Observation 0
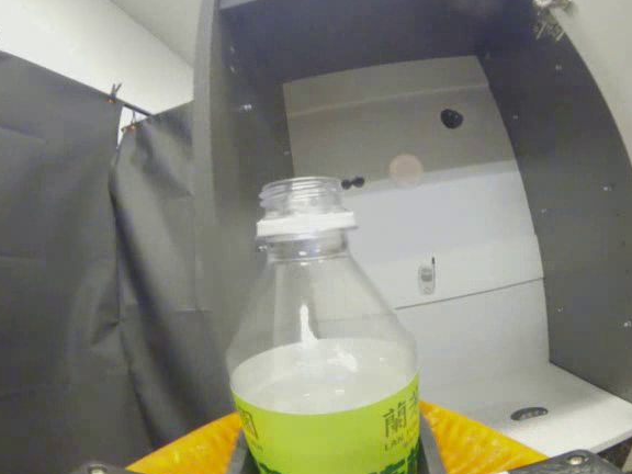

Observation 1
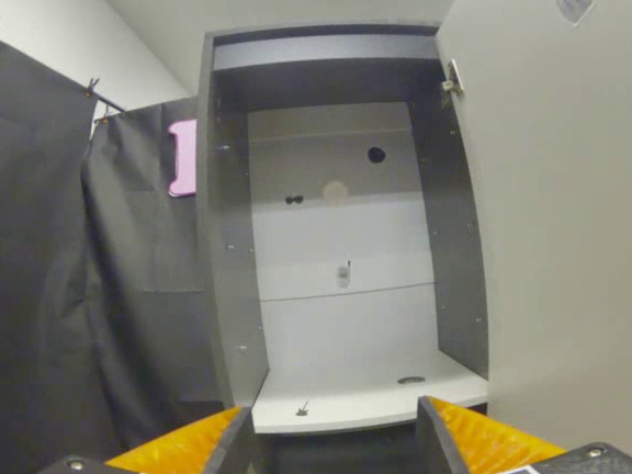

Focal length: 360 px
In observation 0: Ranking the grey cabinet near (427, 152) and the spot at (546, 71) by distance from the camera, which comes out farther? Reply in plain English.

Depth comparison of the grey cabinet near (427, 152) and the spot at (546, 71): the farther is the grey cabinet near (427, 152).

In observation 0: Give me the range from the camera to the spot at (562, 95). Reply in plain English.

Seen from the camera, the spot at (562, 95) lies at a depth of 24.7 centimeters.

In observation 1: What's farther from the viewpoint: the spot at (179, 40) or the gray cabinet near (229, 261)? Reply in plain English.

Looking at the spot at (179, 40) and the gray cabinet near (229, 261), the one further back is the spot at (179, 40).

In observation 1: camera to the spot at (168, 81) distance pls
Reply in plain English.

The spot at (168, 81) sits 254.7 centimeters from the camera.

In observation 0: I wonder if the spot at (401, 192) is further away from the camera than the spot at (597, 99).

Yes.

